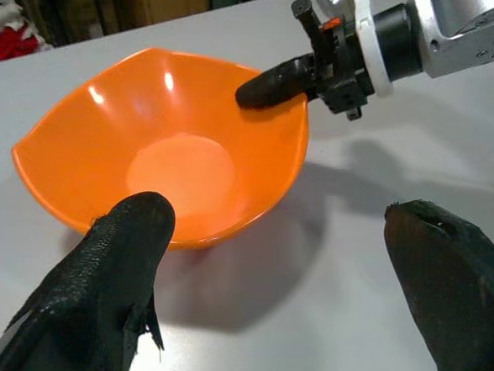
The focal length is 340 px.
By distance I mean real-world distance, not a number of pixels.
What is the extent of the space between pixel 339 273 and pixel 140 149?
0.634ft

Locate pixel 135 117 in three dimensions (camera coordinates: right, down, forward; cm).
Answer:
(-9.7, -6.0, 30.1)

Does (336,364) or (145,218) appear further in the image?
(336,364)

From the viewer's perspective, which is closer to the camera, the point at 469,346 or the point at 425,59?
the point at 469,346

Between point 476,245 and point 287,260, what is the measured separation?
0.17m

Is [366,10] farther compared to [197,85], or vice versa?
[197,85]

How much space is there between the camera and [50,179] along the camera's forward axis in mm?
228

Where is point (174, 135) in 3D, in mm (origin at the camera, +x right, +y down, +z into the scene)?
(-66, -45, 313)

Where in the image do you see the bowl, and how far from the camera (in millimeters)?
(170, 149), 303 millimeters

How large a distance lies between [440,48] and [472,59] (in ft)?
0.08

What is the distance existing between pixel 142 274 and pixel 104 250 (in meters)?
0.01

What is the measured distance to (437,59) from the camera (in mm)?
207

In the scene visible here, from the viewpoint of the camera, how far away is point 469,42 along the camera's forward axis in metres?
0.20

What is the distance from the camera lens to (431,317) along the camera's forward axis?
0.260ft

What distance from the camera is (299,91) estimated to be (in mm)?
253

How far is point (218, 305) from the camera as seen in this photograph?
206mm

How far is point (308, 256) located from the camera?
0.23 m

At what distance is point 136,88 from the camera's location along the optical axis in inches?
11.70
